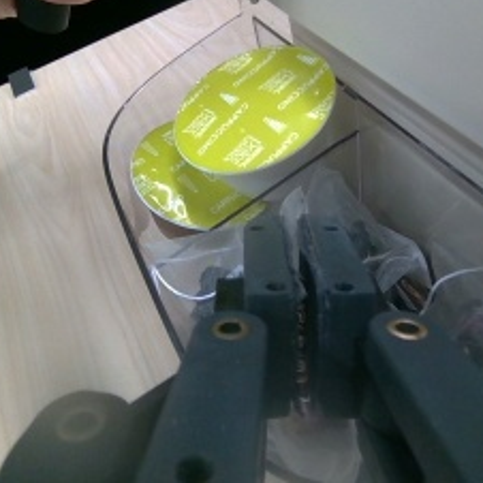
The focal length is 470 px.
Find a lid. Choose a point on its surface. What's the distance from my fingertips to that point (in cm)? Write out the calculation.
Where the fingertips would meet: pixel (286, 253), depth: about 11.2 cm
Lid: pixel (255, 112), depth: about 14.3 cm
Forward = object depth - fingertip depth = 14.3 - 11.2 = 3.1 cm
Right of the fingertips: about -0.7 cm
Down from the fingertips: about -4.2 cm
Total distance = sqrt(forward^2 + right^2 + down^2) = sqrt(3.1^2 + (-0.7)^2 + (-4.2)^2) = 5.3 cm
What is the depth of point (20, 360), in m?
0.242
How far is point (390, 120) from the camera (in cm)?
12.7
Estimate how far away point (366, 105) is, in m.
0.133
